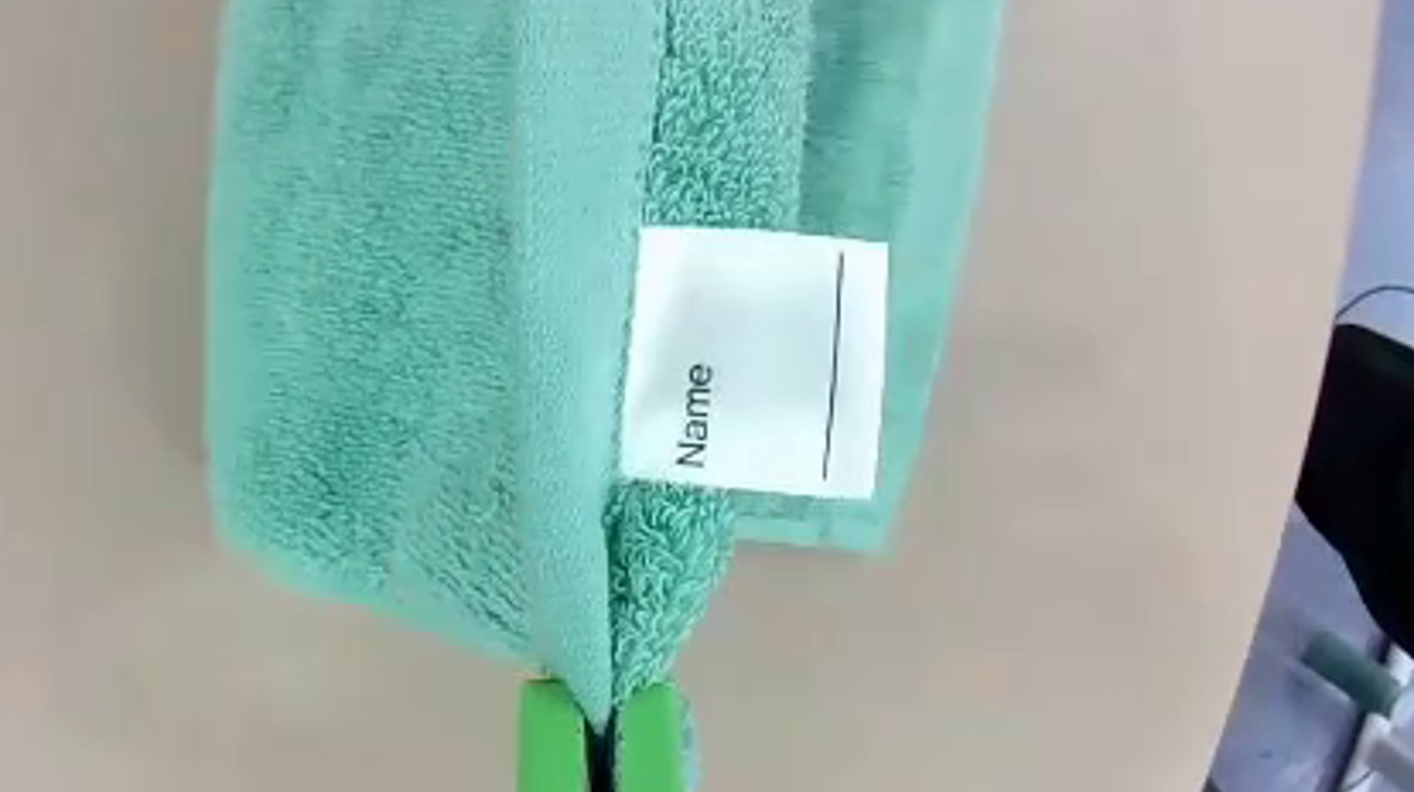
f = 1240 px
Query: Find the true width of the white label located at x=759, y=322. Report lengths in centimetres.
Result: Somewhere near 2.9 cm.
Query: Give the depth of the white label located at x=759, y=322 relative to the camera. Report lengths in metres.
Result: 0.137 m.
